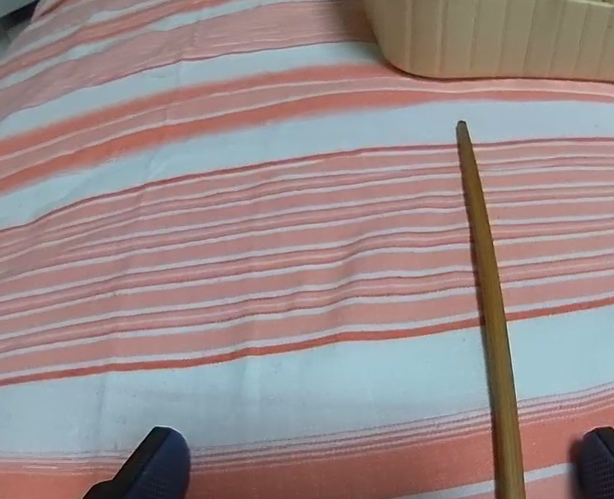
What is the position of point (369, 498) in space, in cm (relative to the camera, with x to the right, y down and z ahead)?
(1.3, 5.7, 9.5)

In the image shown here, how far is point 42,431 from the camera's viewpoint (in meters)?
0.12

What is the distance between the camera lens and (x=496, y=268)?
130 millimetres

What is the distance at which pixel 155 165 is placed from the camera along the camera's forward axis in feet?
0.62

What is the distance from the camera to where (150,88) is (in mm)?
238

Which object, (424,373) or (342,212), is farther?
(342,212)

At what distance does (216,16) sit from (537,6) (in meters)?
0.22

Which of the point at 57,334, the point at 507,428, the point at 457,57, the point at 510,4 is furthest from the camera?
the point at 457,57

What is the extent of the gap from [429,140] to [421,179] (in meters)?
0.02

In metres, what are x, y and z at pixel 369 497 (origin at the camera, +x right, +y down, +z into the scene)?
(0.013, 0.057, 0.095)

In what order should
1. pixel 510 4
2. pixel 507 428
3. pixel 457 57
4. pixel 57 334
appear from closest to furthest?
pixel 507 428, pixel 57 334, pixel 510 4, pixel 457 57

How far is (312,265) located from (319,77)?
0.384 feet

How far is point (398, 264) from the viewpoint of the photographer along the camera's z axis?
13.8 centimetres

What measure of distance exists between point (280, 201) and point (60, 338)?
9.0 cm

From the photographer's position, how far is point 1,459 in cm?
11.2

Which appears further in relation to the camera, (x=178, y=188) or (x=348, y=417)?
(x=178, y=188)

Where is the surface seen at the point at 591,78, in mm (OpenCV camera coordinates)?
(146, -97, 200)

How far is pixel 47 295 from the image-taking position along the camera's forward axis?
0.15m

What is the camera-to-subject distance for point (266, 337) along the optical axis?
12.8 cm

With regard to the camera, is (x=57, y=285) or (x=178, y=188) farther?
(x=178, y=188)

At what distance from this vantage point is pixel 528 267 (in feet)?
0.43

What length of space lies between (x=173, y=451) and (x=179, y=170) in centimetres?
11.7

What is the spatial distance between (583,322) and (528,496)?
5.5 centimetres
